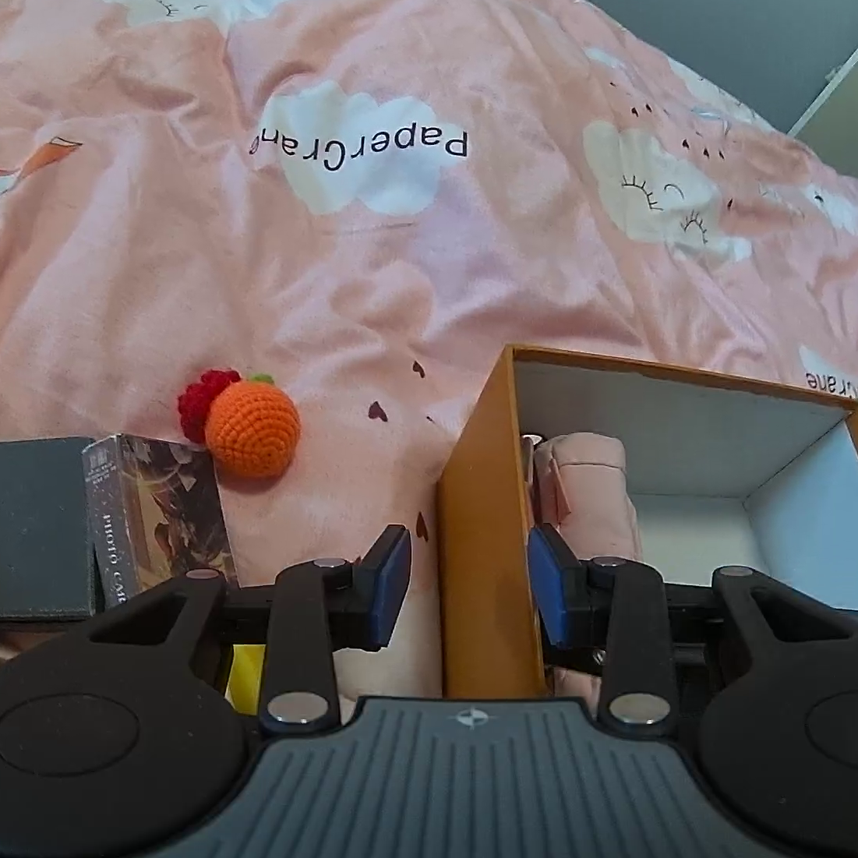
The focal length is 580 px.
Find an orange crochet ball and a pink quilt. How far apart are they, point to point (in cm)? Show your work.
Orange crochet ball: pixel (254, 418), depth ≈ 22.1 cm
Pink quilt: pixel (241, 127), depth ≈ 35.6 cm
Gap across the image ≈ 21.3 cm
Depth gap = 35.6 - 22.1 = 13.5 cm
Total distance = sqrt(gap across the image^2 + depth gap^2) = sqrt(21.3^2 + 13.5^2) = 25.2 cm
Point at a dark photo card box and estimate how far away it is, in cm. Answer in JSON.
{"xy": [20, 563], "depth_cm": 15.4}
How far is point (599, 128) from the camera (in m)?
0.49
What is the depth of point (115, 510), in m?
0.17
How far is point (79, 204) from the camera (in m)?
0.25
